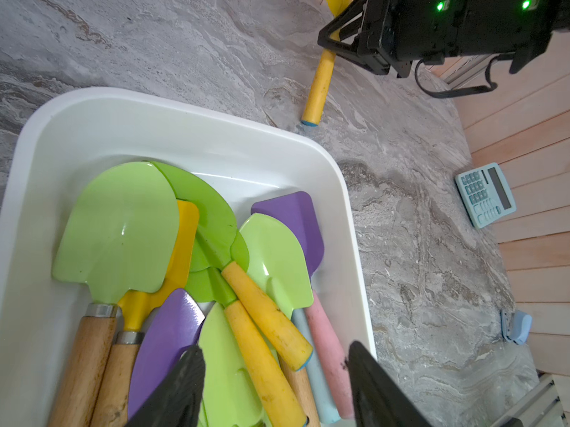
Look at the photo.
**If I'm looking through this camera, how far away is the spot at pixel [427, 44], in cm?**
22.4

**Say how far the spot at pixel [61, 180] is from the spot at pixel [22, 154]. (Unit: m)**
0.035

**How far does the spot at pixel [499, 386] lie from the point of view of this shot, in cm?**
42.9

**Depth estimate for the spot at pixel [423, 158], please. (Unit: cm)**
49.8

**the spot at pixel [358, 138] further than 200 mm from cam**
yes

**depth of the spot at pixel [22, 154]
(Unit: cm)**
12.1

